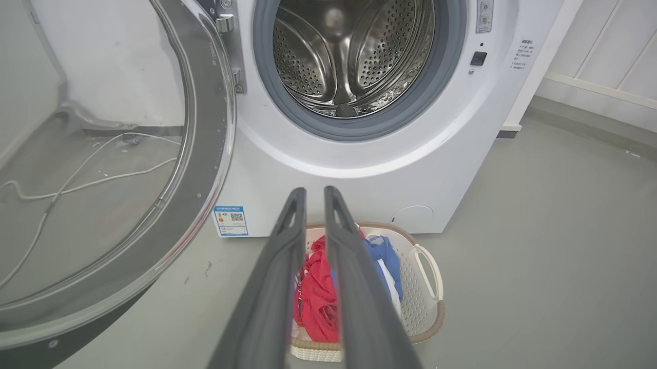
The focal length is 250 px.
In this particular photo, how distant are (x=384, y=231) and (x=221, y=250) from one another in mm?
422

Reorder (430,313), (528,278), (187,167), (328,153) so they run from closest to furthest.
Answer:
(187,167), (430,313), (328,153), (528,278)

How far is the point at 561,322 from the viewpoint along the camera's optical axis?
22.01 inches

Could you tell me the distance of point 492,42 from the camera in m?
0.409

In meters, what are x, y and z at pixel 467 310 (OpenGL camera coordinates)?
(0.328, -0.309, -0.574)

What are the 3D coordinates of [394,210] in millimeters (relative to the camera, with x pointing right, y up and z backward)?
(171, -82, -632)

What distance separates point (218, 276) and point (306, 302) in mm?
263

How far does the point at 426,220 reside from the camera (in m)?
0.668

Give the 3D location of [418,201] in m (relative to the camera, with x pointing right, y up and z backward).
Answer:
(0.225, -0.056, -0.616)

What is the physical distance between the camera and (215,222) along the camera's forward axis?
0.615 m

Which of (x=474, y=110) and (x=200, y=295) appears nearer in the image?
(x=474, y=110)

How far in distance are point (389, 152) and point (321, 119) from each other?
0.165 metres

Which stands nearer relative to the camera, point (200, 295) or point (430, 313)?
point (430, 313)

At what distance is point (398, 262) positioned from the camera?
551mm

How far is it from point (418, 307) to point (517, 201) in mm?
671

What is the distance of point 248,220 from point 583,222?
108.0 centimetres

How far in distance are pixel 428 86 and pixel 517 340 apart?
57.7 centimetres

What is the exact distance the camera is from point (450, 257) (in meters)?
0.687

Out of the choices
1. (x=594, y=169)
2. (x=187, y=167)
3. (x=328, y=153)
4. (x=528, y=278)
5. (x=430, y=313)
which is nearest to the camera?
(x=187, y=167)

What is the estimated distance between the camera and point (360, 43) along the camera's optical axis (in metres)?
0.738

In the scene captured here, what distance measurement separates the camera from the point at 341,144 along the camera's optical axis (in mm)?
517

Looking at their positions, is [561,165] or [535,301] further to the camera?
[561,165]

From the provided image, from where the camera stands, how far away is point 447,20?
1.281 feet
